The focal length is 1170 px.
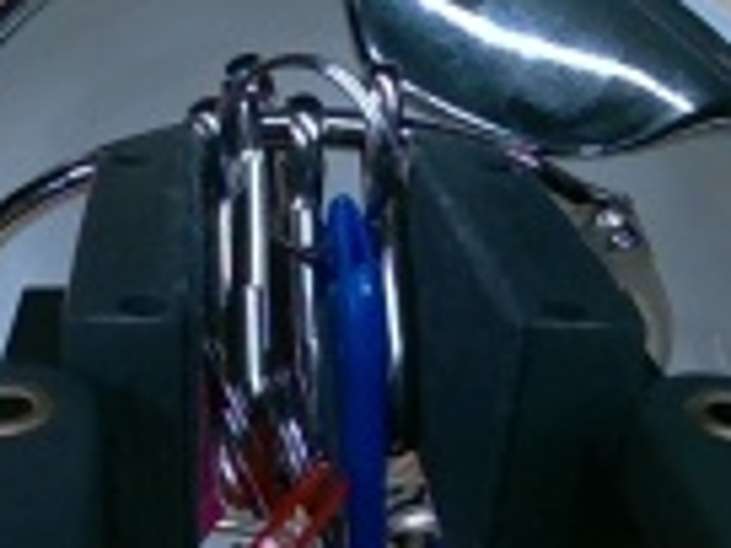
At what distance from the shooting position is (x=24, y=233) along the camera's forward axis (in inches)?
6.26

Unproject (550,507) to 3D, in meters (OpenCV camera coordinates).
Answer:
(0.012, 0.015, 0.080)

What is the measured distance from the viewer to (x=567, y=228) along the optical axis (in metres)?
0.089

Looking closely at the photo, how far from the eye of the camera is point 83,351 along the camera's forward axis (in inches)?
2.94

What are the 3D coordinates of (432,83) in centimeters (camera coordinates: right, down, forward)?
(0.6, -1.8, 11.1)

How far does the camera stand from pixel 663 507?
69mm

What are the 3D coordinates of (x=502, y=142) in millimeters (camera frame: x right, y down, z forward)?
(12, -12, 111)

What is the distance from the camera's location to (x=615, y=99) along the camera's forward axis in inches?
4.67

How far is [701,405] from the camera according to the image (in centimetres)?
7.5

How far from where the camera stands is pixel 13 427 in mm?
68

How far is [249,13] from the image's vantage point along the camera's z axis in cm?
13.9

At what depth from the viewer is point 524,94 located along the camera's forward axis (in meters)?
0.119
